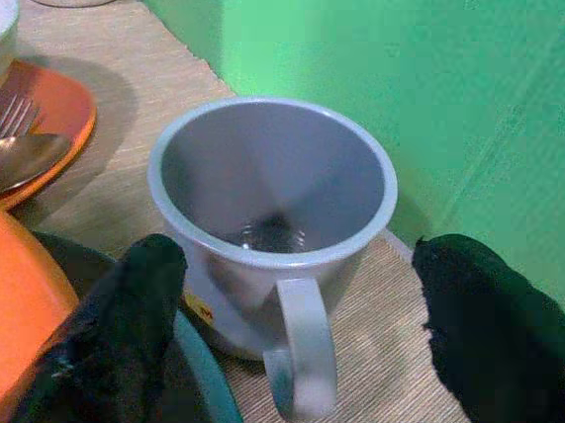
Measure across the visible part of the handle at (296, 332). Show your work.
True size ≈ 3.9 cm
Edges: (290, 280), (306, 418)
Apparent size = √((306 - 290)² + (418 - 280)²) = 139 px
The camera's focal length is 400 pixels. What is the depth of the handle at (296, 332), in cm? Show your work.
Distance from the camera = focal length · true size / apparent size = 400 · 3.9 / 139 = 11.2 cm
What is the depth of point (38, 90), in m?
0.283
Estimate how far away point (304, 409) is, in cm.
11.2
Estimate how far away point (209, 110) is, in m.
0.161
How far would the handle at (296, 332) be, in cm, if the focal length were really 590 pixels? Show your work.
Distance from the camera = focal length · true size / apparent size = 590 · 3.9 / 139 = 16.6 cm
